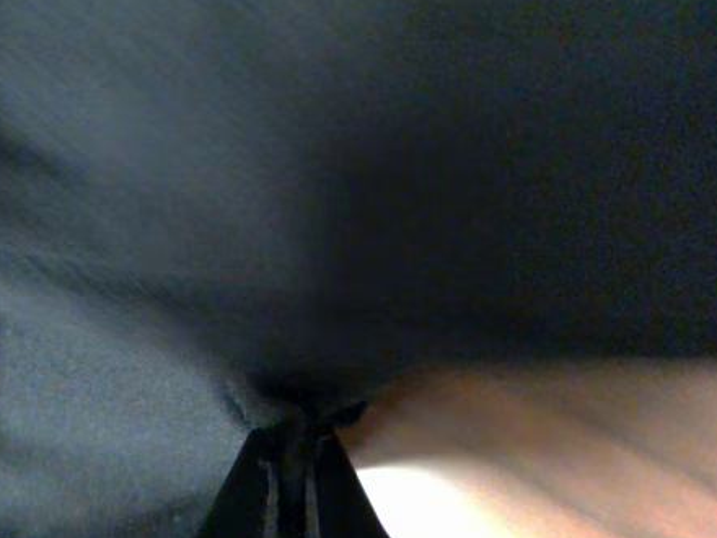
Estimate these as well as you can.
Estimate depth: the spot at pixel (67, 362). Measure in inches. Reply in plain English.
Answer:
In this image, the depth of the spot at pixel (67, 362) is roughly 4.1 inches.
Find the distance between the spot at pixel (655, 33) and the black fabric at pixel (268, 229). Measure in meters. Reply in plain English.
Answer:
The distance from the spot at pixel (655, 33) to the black fabric at pixel (268, 229) is 0.059 meters.
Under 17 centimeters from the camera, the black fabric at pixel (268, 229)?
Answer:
yes
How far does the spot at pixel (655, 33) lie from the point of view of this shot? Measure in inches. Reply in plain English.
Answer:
From where the picture was taken, the spot at pixel (655, 33) is about 2.8 inches away.
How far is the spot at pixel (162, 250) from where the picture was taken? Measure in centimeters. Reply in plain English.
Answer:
The estimated depth of the spot at pixel (162, 250) from the camera is 9.1 centimeters.
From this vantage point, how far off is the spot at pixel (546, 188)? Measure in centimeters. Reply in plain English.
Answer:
Along the camera's viewing axis, the spot at pixel (546, 188) is 7.9 centimeters out.
